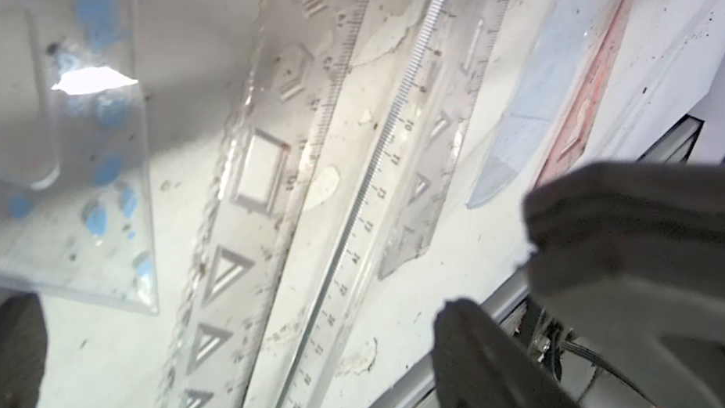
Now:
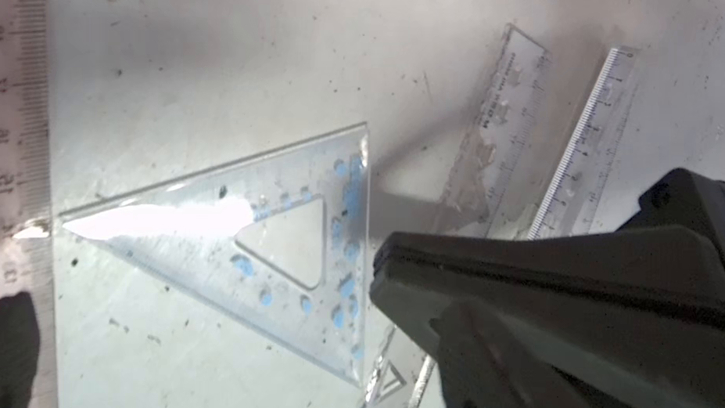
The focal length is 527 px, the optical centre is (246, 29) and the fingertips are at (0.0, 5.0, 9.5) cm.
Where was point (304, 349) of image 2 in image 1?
[38, 274]
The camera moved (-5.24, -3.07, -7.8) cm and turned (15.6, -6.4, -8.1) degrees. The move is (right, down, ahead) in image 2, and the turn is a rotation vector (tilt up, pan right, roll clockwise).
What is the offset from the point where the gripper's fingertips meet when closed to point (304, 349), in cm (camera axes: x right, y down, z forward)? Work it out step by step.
Match in image 1: (38, 274)
Lens distortion: small
Without the rotation = (38, 274) rotated by (-15.6, 6.4, 8.1) degrees = (27, 427)
Disparity in x = 27 - 304 = -277 px
Pixels from centre = 27 - 246 = -219 px
Depth = (focal length * move right - pixels from centre * move ahead) / disparity = (527 * (-5.24) - (-219) * (-7.8)) / (-277) = (-2761.48 - 1708.2) / (-277) = -4469.68 / (-277) = 16.1 cm
Right of the camera ~ 1.8 cm
Down from the camera ~ 9.2 cm
From the fingertips = (right, down, depth) - fingertips = (1.8, 9.2, 16.1) - (0.0, 5.0, 9.5) = (1.8, 4.2, 6.6) cm
Would closing now pinch that exact spot? no
